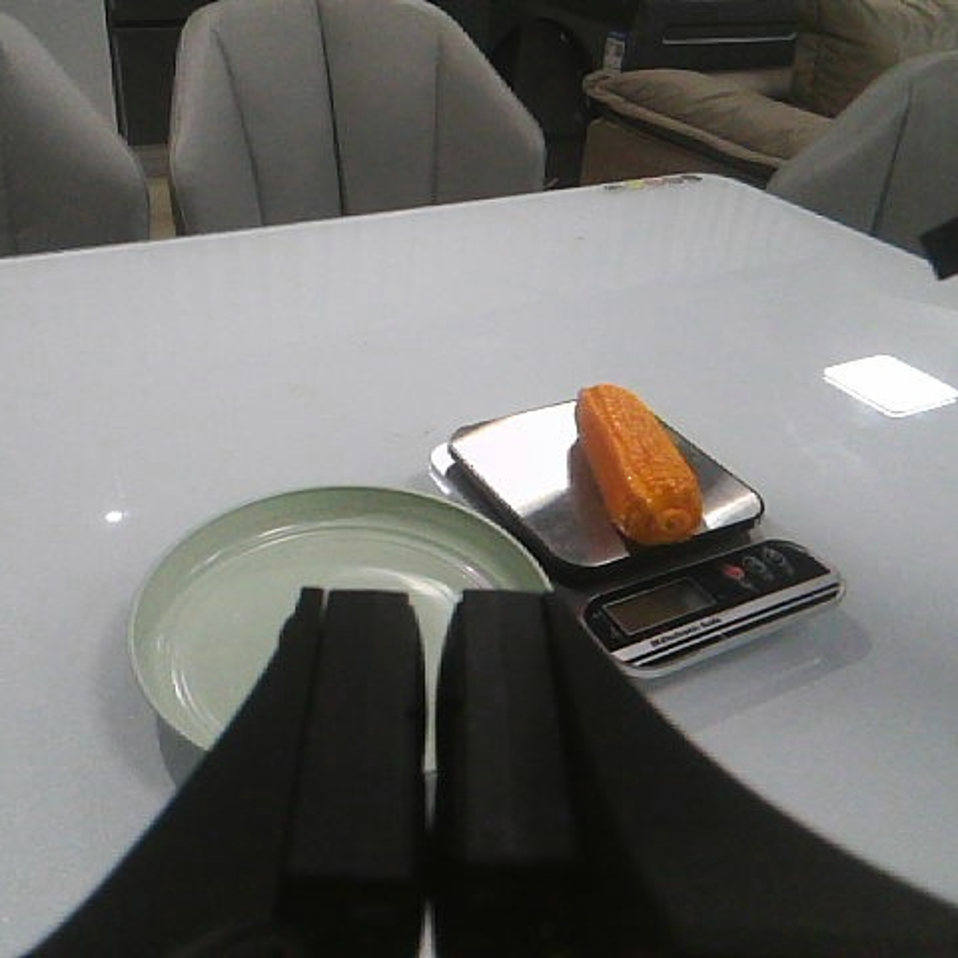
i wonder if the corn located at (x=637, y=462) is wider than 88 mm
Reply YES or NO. NO.
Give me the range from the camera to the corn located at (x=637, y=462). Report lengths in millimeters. 492 mm.
